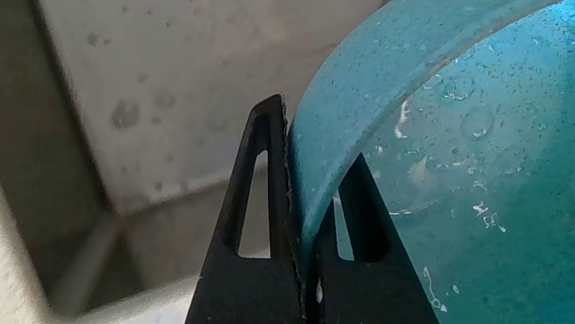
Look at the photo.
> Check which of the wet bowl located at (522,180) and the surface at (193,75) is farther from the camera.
The surface at (193,75)
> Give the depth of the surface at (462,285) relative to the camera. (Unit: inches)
6.9 inches
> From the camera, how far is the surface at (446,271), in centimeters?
17.7 centimeters
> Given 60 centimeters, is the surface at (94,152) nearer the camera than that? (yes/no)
Yes
